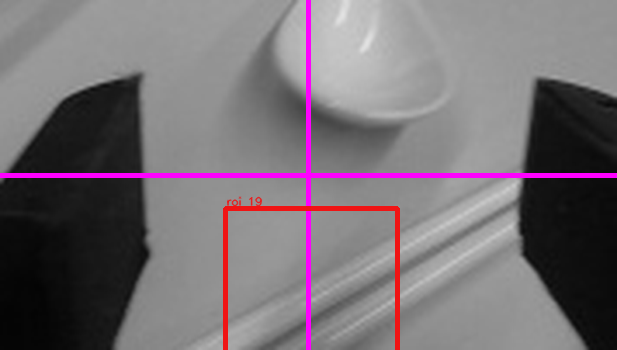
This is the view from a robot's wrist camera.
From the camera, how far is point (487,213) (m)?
It's 0.178 m away.
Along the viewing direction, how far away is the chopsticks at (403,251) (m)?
The chopsticks at (403,251) sits about 0.170 m away.
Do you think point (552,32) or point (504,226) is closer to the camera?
Point (504,226) is the nearer one.
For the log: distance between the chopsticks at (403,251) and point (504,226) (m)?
Looks like 0.025 m.
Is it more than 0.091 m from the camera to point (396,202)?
yes
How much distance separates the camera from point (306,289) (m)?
Roughly 0.162 m from the viewpoint.
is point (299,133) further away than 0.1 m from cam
yes
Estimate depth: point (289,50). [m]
0.177 m or so.
